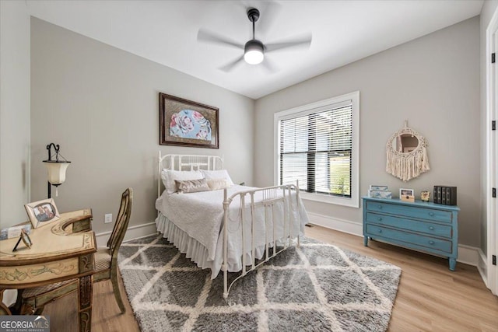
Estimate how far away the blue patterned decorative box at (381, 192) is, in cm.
270.7
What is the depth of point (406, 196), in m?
2.516
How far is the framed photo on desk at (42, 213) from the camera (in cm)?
147.4
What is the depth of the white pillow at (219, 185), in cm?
318.0
